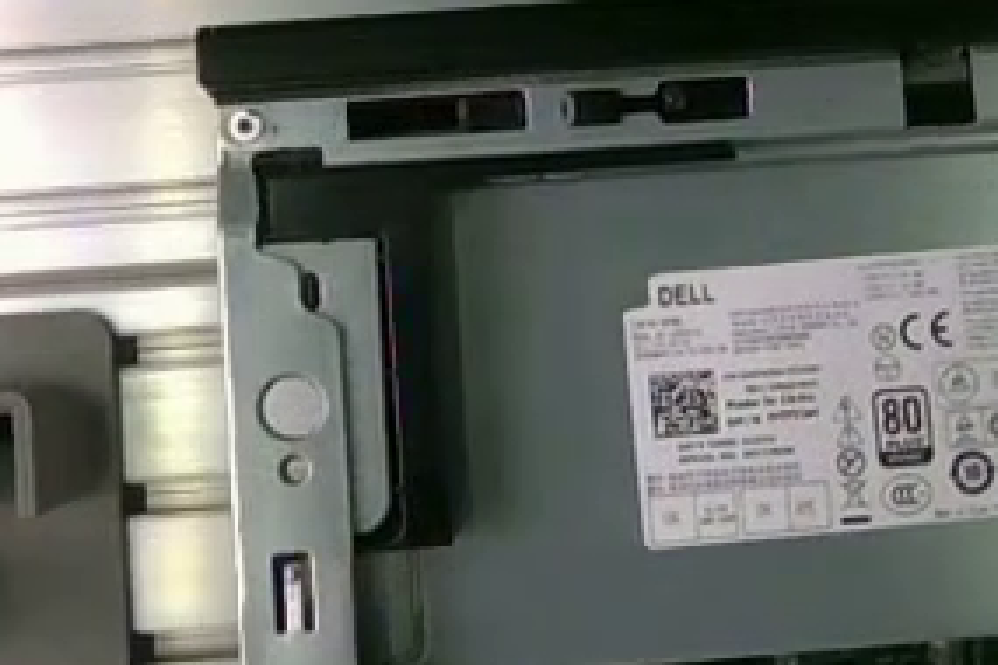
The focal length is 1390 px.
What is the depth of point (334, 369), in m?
0.201
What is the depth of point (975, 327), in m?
0.217
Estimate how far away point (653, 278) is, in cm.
21.6
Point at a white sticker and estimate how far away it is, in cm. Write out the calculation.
Location: (845, 393)
Endpoints: (867, 256), (890, 525)
Apparent size = sqrt((890 - 867)^2 + (525 - 256)^2) = 270 px
Real size ≈ 4.2 cm
Depth = focal length * real size / apparent size = 1390 * 4.2 / 270 = 21.6 cm
